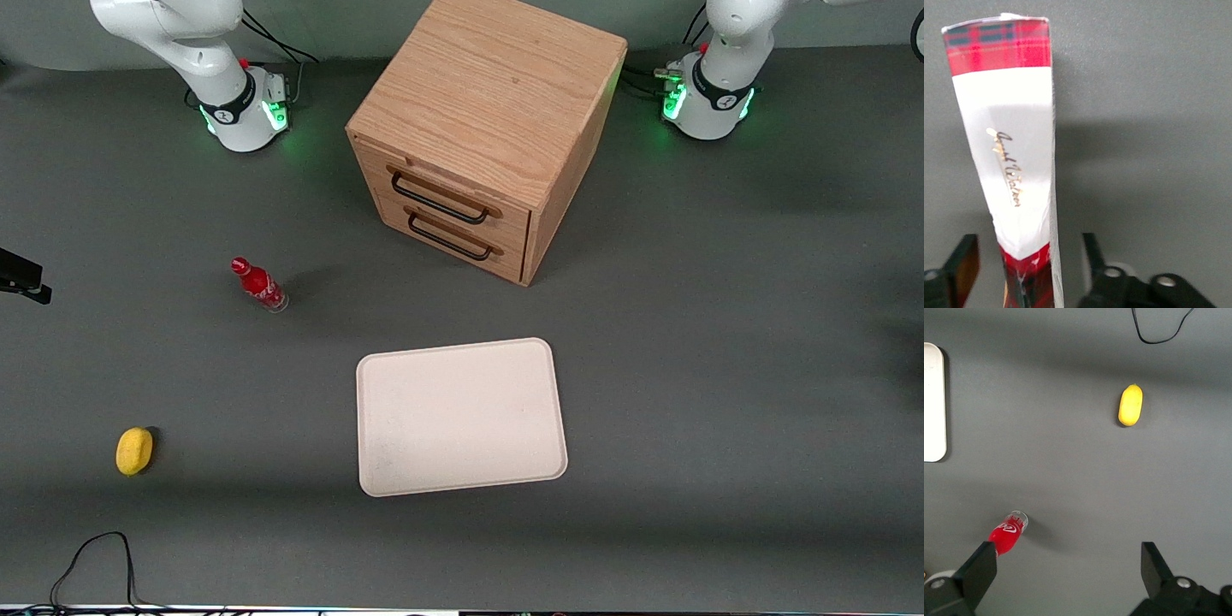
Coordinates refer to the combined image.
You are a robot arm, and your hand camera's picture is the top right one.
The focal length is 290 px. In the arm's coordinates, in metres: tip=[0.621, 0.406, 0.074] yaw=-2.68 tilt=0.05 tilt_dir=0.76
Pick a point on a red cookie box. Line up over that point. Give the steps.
Red cookie box: at (1008, 163)
Going straight down, the gripper lands at: (1026, 244)
Offset right in the image ≈ -0.001 m
Offset up in the image ≈ 0.056 m
Image right, in the arm's axes = (cos(yaw), sin(yaw)) = (cos(-2.68), sin(-2.68)) = (-0.895, -0.445)
Image up, in the arm's axes = (-sin(yaw), cos(yaw)) = (0.445, -0.895)
Move = offset right × image right + offset up × image up = -0.001 × (-0.895, -0.445) + 0.056 × (0.445, -0.895) = (0.026, -0.050) m
Goal = tip + move = (0.621, 0.406) + (0.026, -0.050) = (0.647, 0.356) m
Length of the move = √(0.026² + (-0.050)²) = 0.056 m
Lined up before the move (within 0.02 m)? 0.056 ≥ 0.02, so no
